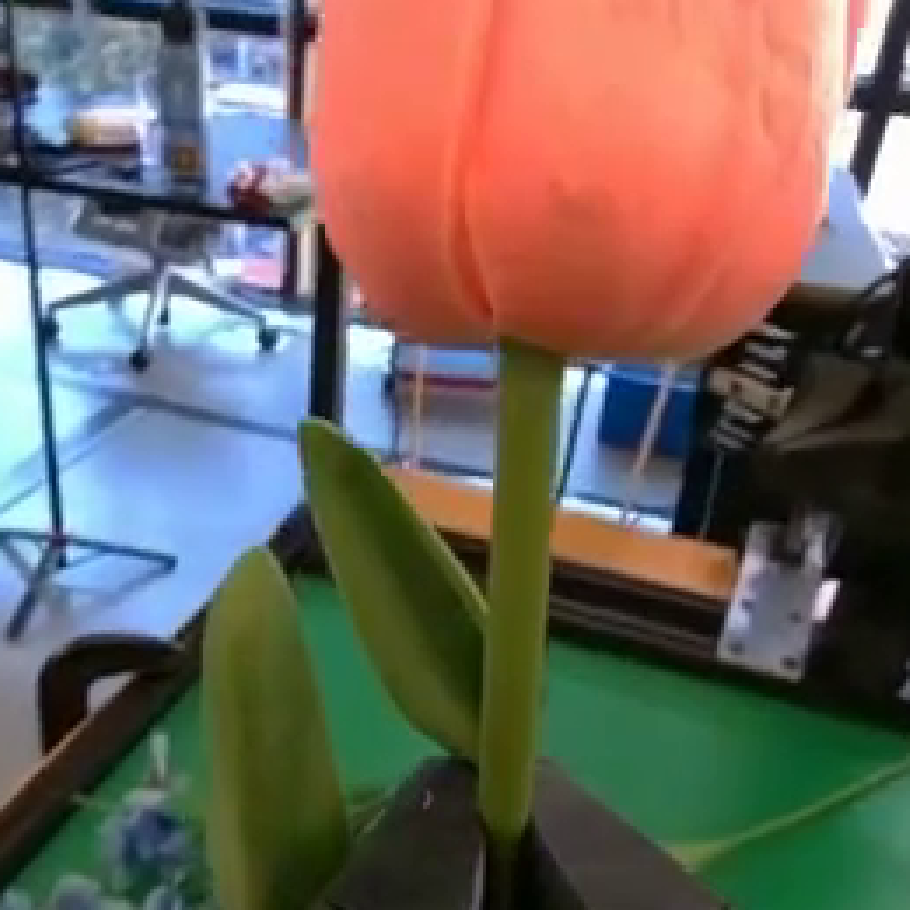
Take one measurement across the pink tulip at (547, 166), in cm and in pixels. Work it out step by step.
Real size ≈ 3.7 cm
Opposite edges: (316, 166), (827, 166)
Size in the image = 827 − 316 = 511 px
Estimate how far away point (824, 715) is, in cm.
65.9
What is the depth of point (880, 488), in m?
0.43
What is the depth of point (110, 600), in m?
2.19
